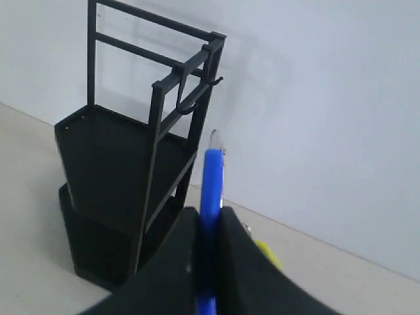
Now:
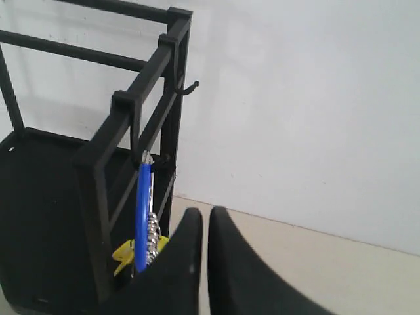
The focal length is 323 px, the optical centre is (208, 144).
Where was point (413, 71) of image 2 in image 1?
[382, 102]
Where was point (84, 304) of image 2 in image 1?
[122, 214]
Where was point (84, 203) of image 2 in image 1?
[151, 113]
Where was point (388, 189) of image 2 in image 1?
[364, 200]
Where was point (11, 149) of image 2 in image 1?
[83, 117]
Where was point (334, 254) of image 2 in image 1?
[315, 253]
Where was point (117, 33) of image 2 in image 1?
[172, 48]
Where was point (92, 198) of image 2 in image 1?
[156, 110]
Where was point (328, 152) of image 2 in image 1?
[317, 161]
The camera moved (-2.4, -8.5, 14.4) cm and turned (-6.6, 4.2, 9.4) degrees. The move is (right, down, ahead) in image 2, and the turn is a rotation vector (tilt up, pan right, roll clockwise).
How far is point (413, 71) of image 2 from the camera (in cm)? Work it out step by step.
In image 1: (382, 102)
Lens distortion: small
With the camera's turn undone = (382, 102) rotated by (6.6, -4.2, -9.4) degrees = (345, 40)
Disparity in x = 345 - 413 = -68 px
Pixels from centre = 345 - 208 = 137 px
Depth = (focal length * move right - pixels from centre * move ahead) / disparity = (323 * (-2.4) - 137 * 14.4) / (-68) = (-775.2 - 1972.8) / (-68) = -2748 / (-68) = 40.4 cm
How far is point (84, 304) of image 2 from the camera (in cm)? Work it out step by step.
In image 1: (122, 214)
Lens distortion: small
With the camera's turn undone = (122, 214) rotated by (6.6, -4.2, -9.4) degrees = (108, 192)
Disparity in y = 192 - 304 = -112 px
Pixels from centre = 192 - 144 = 48 px
Depth = (focal length * move down - pixels from centre * move ahead) / disparity = (323 * (-8.5) - 48 * 14.4) / (-112) = (-2745.5 - 691.2) / (-112) = -3436.7 / (-112) = 30.7 cm
